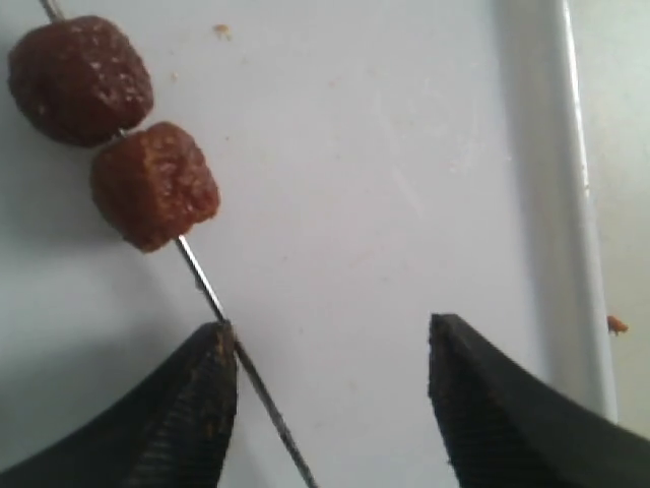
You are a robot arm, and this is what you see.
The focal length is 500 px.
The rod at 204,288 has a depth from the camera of 133 mm.
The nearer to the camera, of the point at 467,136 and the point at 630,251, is the point at 467,136.
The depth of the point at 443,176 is 152 mm.
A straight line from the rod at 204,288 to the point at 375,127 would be 65 mm long.
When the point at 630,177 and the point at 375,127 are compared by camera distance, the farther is the point at 630,177.
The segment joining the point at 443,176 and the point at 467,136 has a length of 14 mm.
